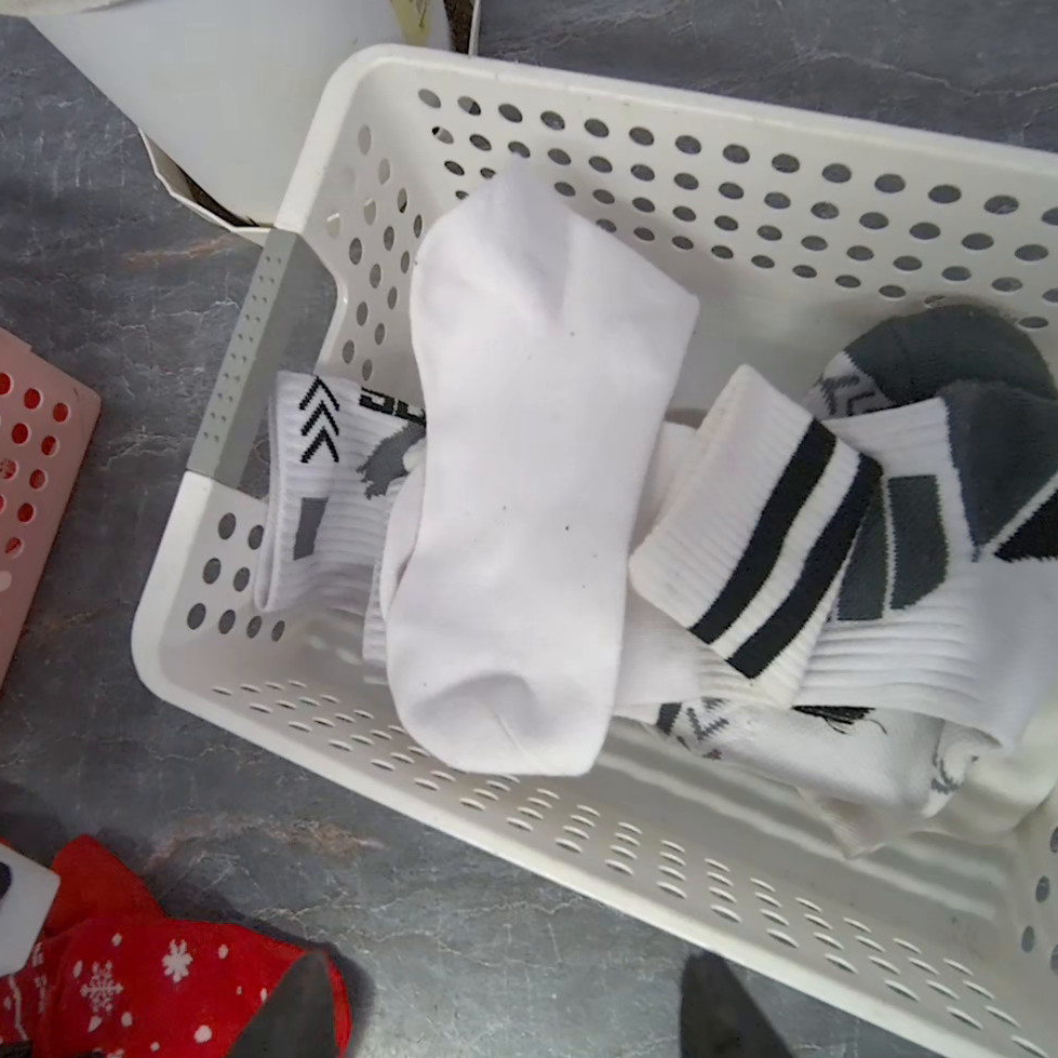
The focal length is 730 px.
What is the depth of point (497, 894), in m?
0.274
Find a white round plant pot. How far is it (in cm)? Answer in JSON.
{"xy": [221, 58], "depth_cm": 22.8}
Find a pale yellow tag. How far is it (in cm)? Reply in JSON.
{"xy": [424, 2], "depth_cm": 27.3}
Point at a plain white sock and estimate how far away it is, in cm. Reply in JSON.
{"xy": [523, 464], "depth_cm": 22.1}
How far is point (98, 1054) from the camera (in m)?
0.276
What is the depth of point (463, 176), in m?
0.274
